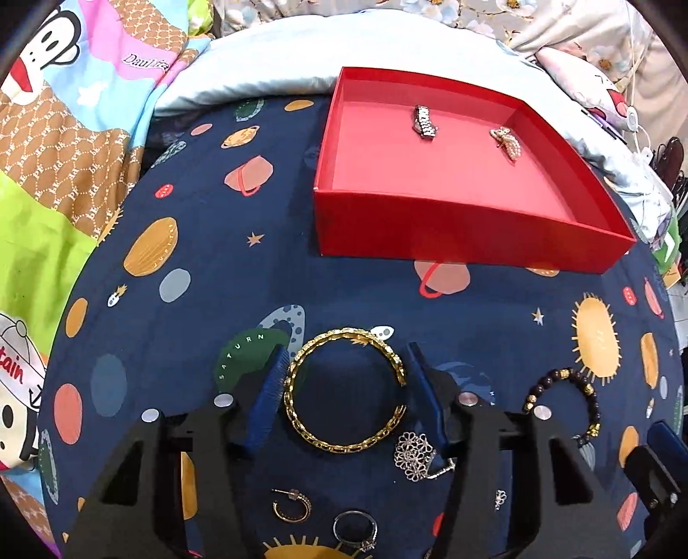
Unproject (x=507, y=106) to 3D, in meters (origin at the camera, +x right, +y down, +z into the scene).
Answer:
(0.213, -0.225, 0.241)

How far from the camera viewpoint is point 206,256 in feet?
0.509

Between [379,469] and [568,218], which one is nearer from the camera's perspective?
[379,469]

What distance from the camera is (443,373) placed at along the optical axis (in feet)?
0.296

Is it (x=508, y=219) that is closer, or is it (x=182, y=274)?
(x=508, y=219)

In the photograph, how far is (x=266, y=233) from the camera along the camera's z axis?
6.44 inches

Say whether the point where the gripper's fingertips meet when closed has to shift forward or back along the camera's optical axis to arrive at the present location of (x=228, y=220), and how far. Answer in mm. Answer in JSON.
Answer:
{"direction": "forward", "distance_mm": 40}

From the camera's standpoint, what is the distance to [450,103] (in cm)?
25.5

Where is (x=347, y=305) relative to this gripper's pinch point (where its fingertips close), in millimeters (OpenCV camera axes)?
(2, -21, 8)

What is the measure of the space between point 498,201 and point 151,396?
0.920 feet

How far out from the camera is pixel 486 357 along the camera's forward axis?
0.123m

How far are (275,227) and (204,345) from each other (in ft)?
0.282

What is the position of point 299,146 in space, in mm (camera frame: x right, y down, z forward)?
(-40, -120, 216)

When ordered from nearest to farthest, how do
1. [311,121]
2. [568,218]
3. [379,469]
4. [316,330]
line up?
1. [379,469]
2. [316,330]
3. [568,218]
4. [311,121]

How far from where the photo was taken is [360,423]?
0.109 meters

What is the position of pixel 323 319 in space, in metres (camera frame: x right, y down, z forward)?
(-0.011, 0.021, 0.135)

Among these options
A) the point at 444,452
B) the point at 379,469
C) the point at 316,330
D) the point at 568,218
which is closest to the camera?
the point at 444,452

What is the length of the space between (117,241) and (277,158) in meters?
0.162

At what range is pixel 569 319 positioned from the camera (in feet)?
0.429

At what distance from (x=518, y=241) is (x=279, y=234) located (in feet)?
0.478

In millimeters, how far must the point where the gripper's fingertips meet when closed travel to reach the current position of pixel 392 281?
45

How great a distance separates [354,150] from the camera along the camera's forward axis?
0.684 feet

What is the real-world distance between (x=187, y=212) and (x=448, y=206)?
0.183 meters

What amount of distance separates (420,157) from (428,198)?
0.127 meters

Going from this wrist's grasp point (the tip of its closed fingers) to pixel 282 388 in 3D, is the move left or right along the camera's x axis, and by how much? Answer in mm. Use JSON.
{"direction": "left", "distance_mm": 26}

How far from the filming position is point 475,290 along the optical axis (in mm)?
142
